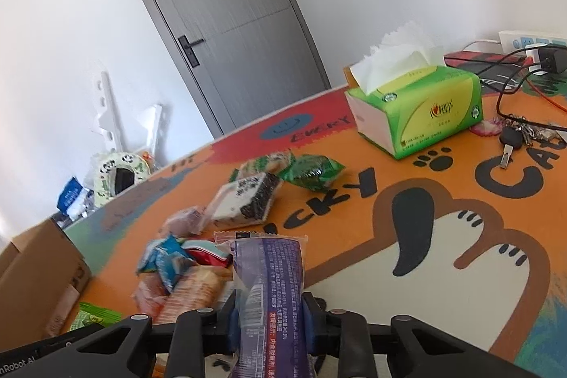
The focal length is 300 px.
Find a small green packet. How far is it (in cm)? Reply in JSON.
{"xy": [315, 173], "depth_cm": 26.5}
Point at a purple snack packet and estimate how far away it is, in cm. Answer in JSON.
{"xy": [268, 264], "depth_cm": 13.5}
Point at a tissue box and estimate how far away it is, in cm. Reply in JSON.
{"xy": [429, 103], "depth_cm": 24.4}
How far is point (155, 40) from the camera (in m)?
1.519
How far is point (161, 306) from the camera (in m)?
0.225
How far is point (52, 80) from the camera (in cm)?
146.1
